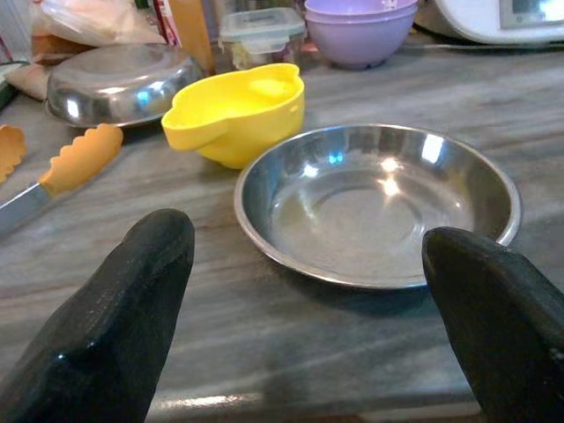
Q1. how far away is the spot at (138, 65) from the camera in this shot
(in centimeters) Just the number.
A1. 37.2

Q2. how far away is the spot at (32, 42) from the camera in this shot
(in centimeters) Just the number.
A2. 43.5

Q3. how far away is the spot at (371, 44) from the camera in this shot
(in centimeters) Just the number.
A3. 43.3

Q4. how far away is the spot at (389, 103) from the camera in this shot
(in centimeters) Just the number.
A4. 37.2

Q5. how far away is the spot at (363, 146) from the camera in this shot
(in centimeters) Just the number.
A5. 26.6

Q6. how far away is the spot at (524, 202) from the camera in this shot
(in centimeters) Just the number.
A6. 23.0

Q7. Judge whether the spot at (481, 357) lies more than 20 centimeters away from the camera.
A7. No.

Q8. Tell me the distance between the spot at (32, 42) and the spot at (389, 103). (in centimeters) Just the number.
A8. 43.5

